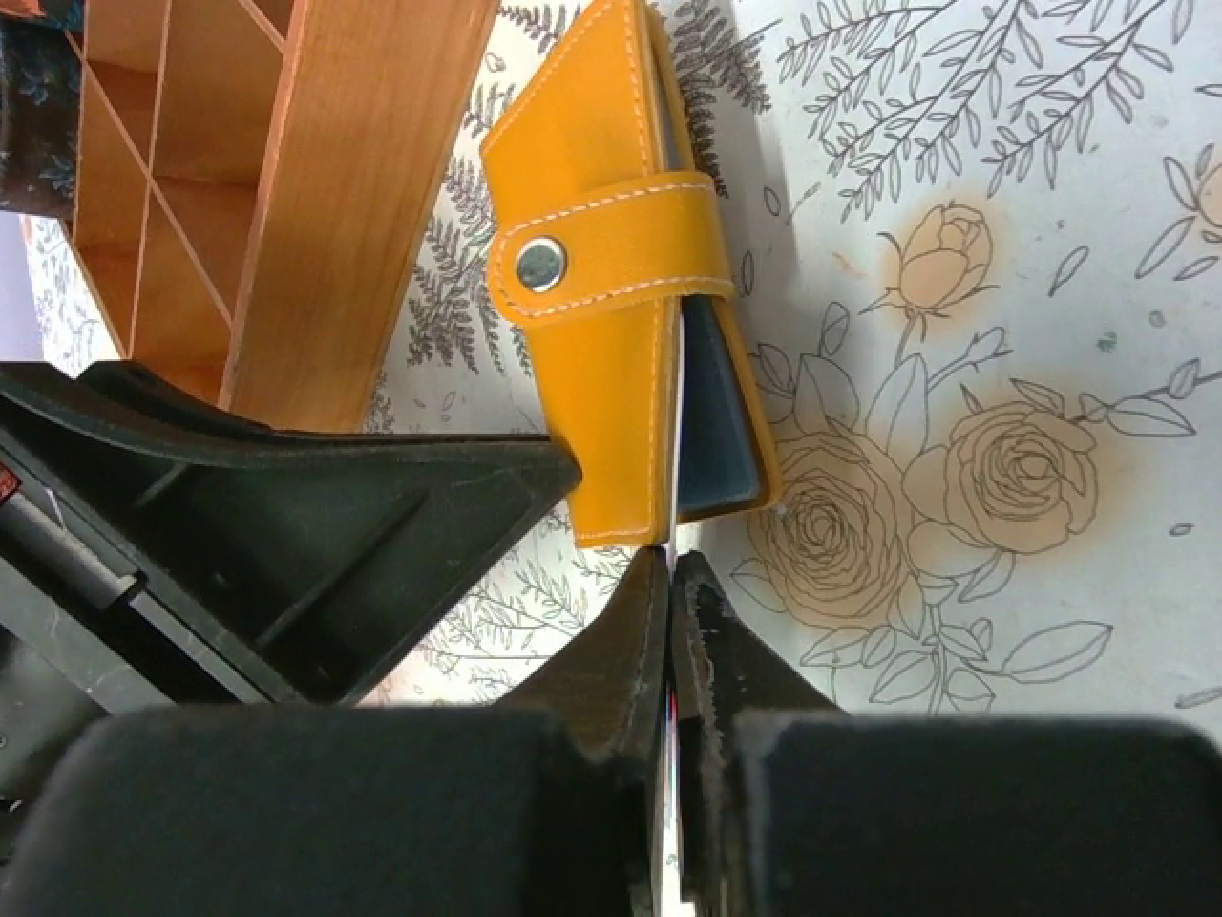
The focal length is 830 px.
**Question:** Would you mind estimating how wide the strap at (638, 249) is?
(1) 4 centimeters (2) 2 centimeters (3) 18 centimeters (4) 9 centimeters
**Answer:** (2) 2 centimeters

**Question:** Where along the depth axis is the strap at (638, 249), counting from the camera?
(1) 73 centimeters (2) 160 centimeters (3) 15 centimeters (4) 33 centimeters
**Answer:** (3) 15 centimeters

